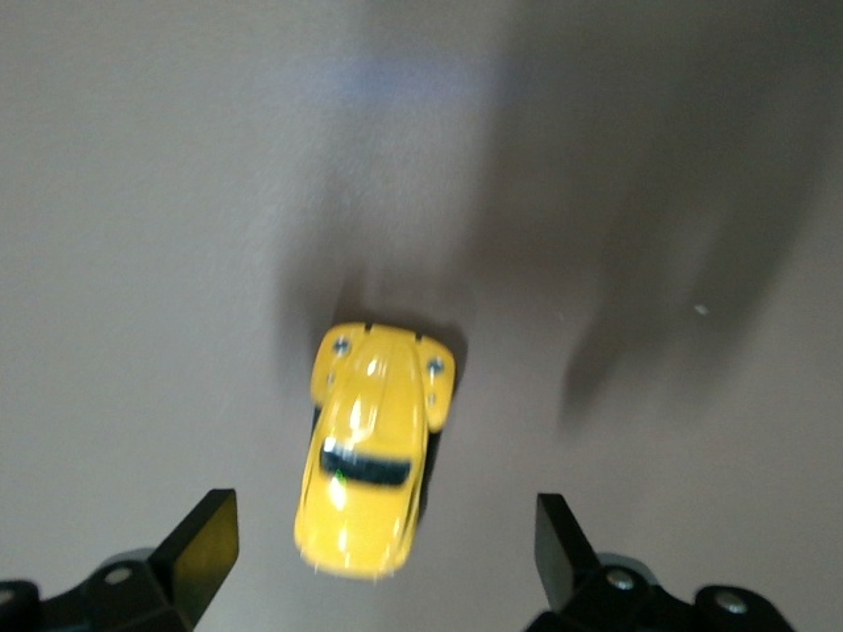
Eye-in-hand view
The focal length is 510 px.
The longest visible dimension of the car is eight centimetres.
The real-world width of the car is close to four centimetres.
